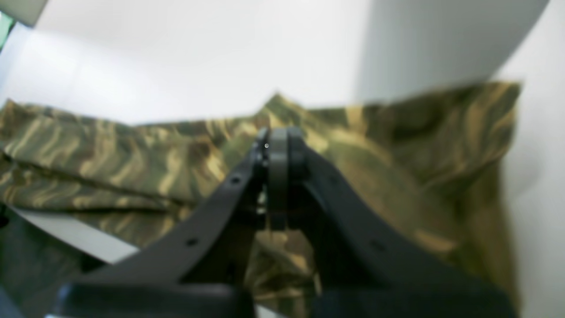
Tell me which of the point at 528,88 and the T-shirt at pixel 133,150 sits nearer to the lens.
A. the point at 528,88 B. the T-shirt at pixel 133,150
A
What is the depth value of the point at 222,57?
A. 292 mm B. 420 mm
A
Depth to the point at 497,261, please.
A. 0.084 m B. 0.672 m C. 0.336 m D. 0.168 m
D
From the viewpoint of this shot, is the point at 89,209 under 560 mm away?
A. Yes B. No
A
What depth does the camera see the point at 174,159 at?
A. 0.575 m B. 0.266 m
B
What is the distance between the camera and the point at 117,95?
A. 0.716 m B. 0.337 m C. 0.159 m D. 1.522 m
B
